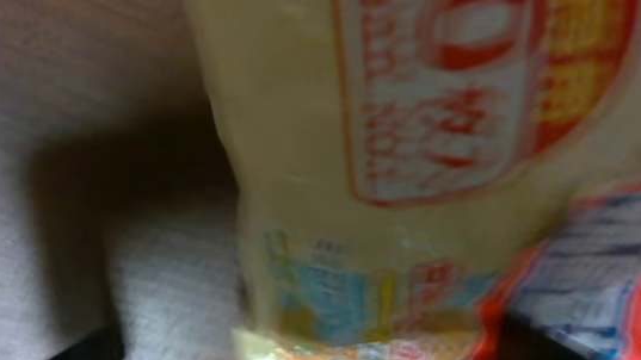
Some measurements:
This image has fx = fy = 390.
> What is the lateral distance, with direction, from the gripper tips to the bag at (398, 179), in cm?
right 2.2
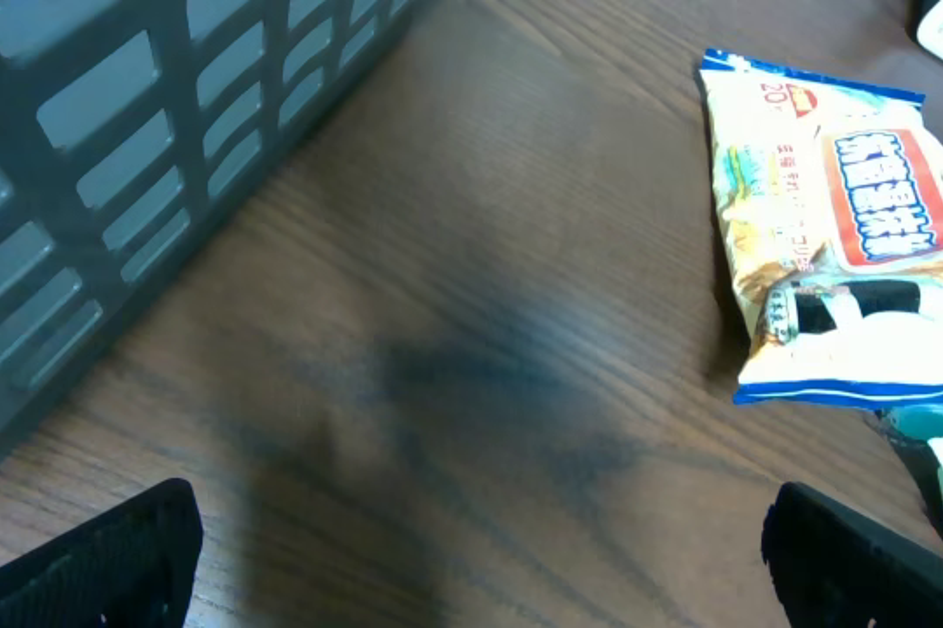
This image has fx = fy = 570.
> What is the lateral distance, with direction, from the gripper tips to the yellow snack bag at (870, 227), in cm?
right 16.7
